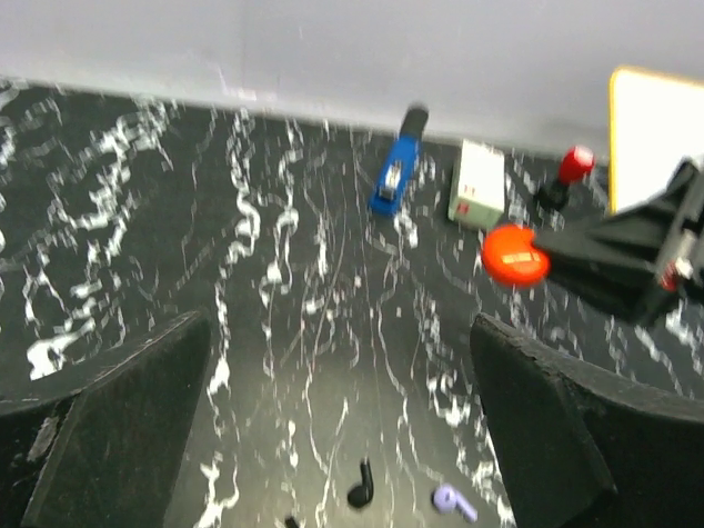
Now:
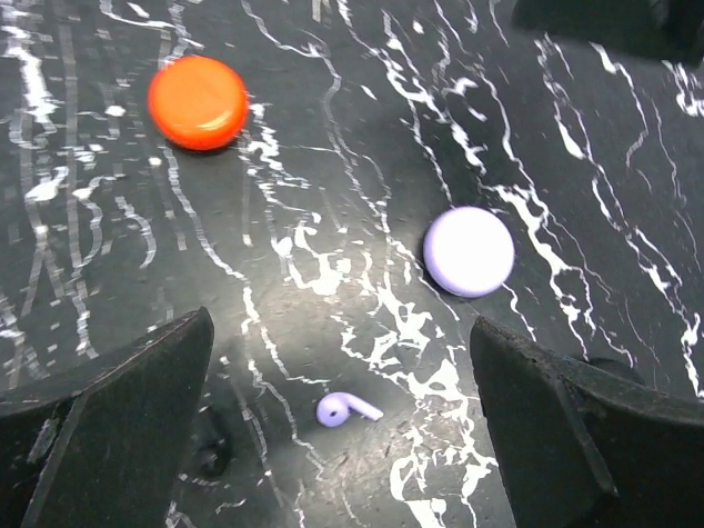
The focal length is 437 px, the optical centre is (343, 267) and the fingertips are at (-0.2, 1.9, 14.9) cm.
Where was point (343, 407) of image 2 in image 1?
[454, 496]
